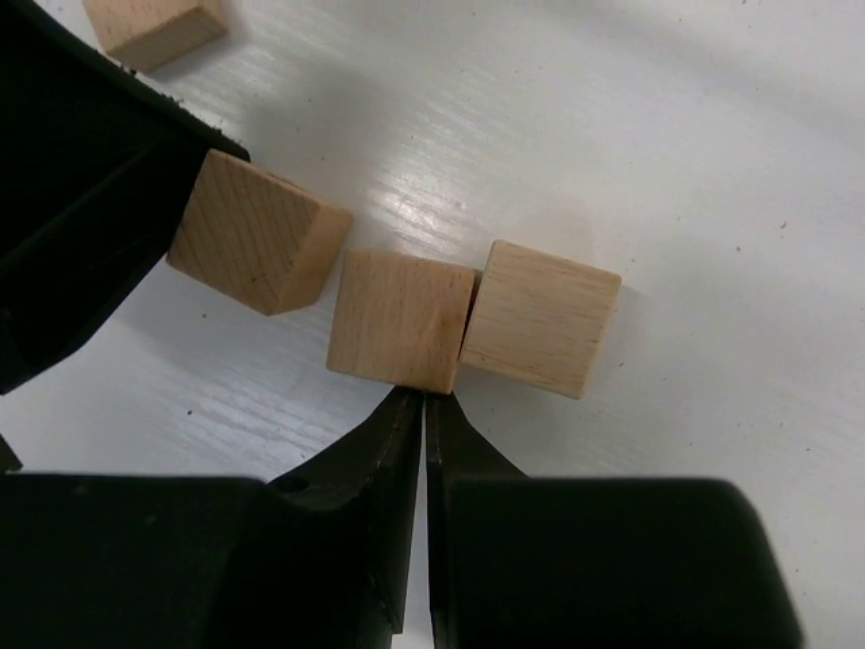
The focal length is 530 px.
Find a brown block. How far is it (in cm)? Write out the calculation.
Pixel: (257, 237)
Opposite edges: (186, 205), (328, 272)
Apparent size = √((328 − 186)² + (272 − 205)²) = 157 px
Actual size ≈ 3.8 cm
Distance = focal length × actual size ÷ apparent size = 530 × 3.8 ÷ 157 = 12.8 cm
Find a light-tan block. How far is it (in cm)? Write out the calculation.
Pixel: (400, 314)
Opposite edges: (336, 306), (462, 332)
Apparent size = √((462 − 336)² + (332 − 306)²) = 129 px
Actual size ≈ 3.0 cm
Distance = focal length × actual size ÷ apparent size = 530 × 3.0 ÷ 129 = 12.3 cm
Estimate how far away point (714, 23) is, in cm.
13.5
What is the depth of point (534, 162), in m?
0.143
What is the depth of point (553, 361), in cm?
11.9
